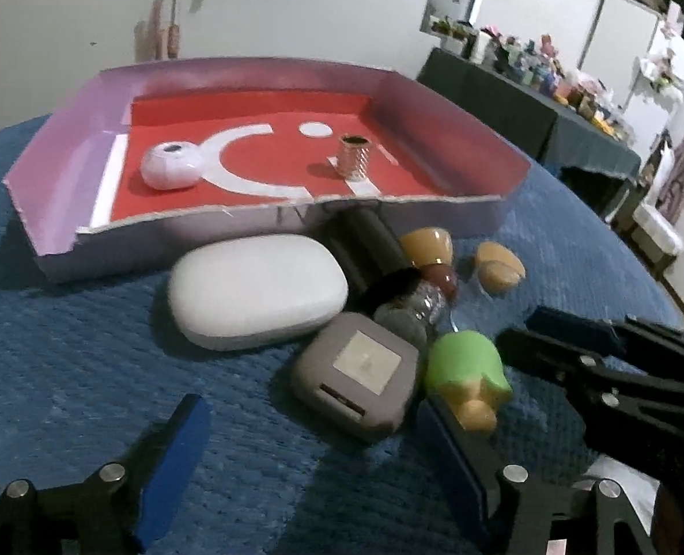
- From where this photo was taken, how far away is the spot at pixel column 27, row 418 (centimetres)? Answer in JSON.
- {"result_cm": 9.8}
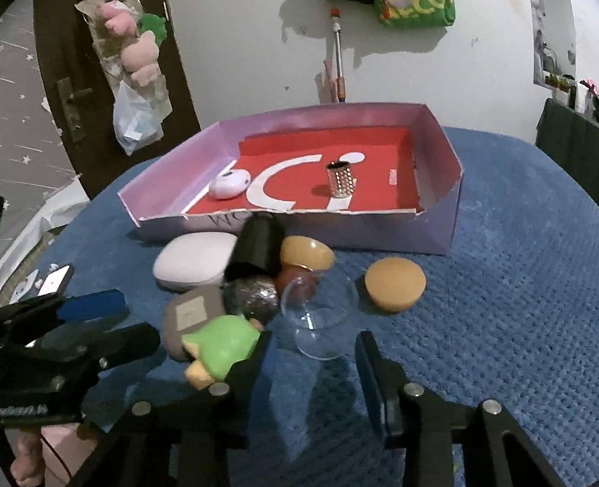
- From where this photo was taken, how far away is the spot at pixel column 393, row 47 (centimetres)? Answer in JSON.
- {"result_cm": 90.1}
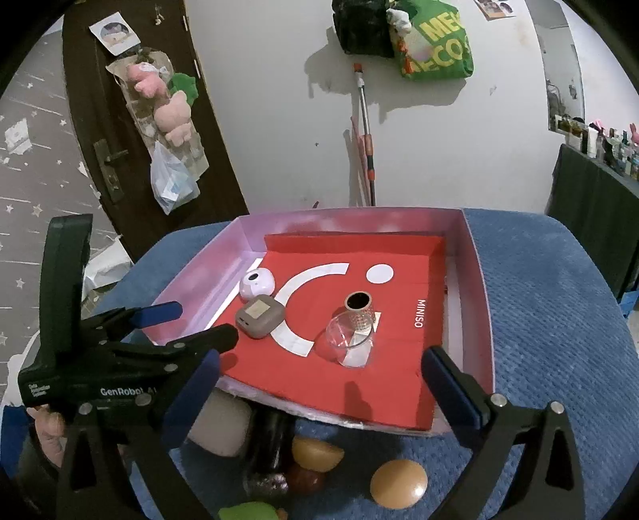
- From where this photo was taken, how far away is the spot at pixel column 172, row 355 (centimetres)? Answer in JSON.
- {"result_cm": 10.8}
